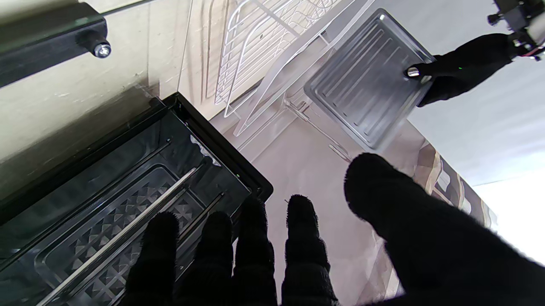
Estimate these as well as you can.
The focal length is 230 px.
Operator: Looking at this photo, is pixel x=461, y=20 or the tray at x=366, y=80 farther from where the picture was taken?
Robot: Pixel x=461, y=20
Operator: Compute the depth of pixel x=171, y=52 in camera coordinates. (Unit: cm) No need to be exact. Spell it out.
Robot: Twenty-five centimetres
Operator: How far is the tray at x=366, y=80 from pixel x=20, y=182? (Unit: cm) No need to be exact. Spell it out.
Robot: Forty-eight centimetres
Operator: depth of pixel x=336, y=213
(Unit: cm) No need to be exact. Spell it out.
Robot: Sixty-seven centimetres
